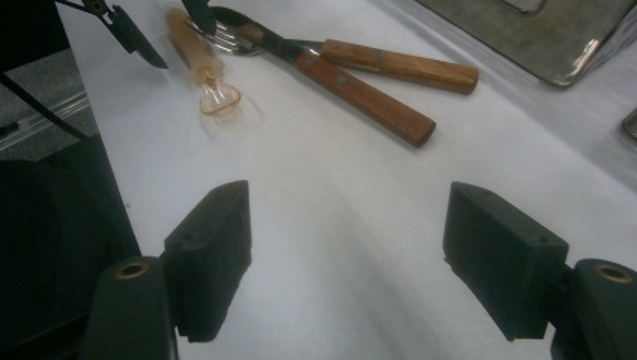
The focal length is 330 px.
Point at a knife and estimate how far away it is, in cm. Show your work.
Position in the image: (392, 114)
Endpoints: (315, 82), (328, 61)
Size in pixels = sqrt((328 - 315)**2 + (82 - 61)**2) = 25 px
Physical size ~ 1.4 cm
Depth = focal length * physical size / size in pixels = 330 * 1.4 / 25 = 18.5 cm
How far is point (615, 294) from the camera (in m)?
0.056
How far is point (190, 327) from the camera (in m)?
0.069
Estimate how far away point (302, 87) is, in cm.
21.3
